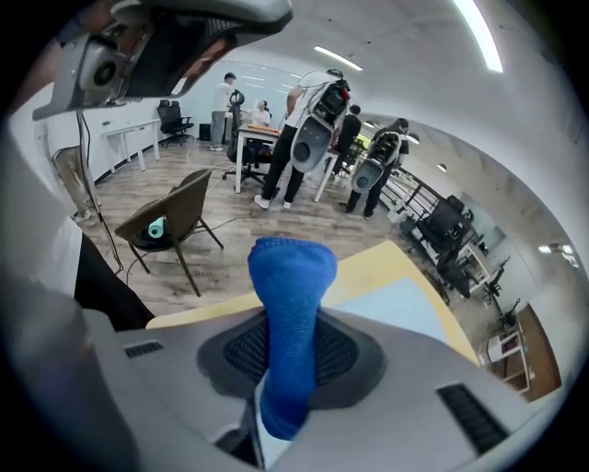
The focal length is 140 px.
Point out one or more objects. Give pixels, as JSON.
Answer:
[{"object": "sheet", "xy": [386, 299]}, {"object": "cloth", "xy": [289, 304]}]

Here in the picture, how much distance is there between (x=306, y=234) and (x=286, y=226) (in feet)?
0.803

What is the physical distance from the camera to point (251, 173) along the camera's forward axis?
6.150 ft

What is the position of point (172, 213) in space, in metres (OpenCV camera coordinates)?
(-0.469, -0.088, 0.419)

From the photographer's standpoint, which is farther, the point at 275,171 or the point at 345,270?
the point at 275,171

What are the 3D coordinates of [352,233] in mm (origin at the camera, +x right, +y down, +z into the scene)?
(761, -38, 1820)

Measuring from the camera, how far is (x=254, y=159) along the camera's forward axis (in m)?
1.567

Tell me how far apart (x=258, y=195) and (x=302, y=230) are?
0.701m

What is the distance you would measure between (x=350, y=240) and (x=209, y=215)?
1.667 metres

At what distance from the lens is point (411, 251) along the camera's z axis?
6.626 feet

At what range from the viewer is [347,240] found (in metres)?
1.688

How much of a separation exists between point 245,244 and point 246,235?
113 millimetres

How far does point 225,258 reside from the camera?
103.2 cm

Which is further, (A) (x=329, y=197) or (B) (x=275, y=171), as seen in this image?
(A) (x=329, y=197)

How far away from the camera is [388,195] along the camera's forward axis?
3.125 metres

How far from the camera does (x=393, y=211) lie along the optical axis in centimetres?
258.3

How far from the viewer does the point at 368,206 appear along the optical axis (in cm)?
219.1

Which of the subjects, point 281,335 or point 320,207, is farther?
point 320,207
